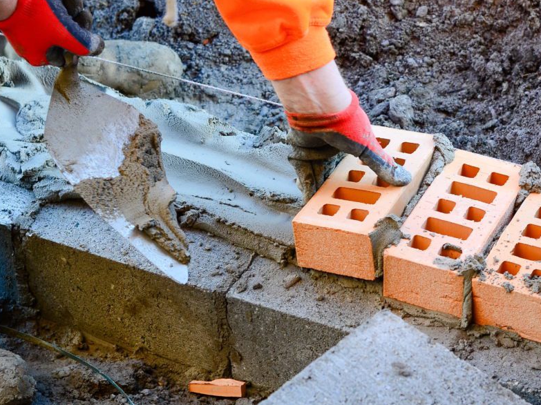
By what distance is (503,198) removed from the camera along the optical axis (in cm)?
299

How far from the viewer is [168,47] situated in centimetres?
434

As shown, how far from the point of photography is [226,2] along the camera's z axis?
112 inches

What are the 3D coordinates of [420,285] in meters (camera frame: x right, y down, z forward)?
(0.39, 0.22, 2.85)

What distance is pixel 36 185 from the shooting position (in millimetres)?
3532

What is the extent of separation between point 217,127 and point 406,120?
27.3 inches

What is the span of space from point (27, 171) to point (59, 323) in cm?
50

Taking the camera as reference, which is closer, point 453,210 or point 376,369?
point 376,369

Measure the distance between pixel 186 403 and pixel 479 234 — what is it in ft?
3.25

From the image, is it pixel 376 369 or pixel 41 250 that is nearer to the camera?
pixel 376 369

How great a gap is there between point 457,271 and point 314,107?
24.0 inches

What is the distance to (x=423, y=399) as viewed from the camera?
2.39 meters

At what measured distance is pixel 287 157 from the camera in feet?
10.8

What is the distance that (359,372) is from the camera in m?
2.46

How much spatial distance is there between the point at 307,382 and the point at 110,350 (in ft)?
3.80

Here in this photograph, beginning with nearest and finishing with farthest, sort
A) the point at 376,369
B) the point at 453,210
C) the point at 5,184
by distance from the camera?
the point at 376,369
the point at 453,210
the point at 5,184

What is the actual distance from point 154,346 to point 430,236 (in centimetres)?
96

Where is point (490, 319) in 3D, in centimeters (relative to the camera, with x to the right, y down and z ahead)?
(57, 30, 279)

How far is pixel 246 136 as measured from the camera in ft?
11.9

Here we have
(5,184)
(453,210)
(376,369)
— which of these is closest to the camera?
(376,369)

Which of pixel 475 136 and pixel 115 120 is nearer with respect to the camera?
pixel 115 120

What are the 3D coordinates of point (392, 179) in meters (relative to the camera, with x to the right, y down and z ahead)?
(0.34, -0.06, 3.03)

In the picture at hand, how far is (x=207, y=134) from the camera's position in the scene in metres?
3.64
